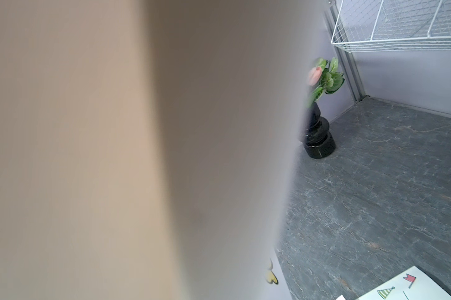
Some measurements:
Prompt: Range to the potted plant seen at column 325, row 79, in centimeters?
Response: About 56 centimeters.

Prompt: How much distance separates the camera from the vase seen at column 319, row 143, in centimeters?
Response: Depth: 68 centimeters.

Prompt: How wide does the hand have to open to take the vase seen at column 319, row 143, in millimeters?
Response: I'd put it at 76 millimeters.

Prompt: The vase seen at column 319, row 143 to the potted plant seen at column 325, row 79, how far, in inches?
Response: approx 8 inches

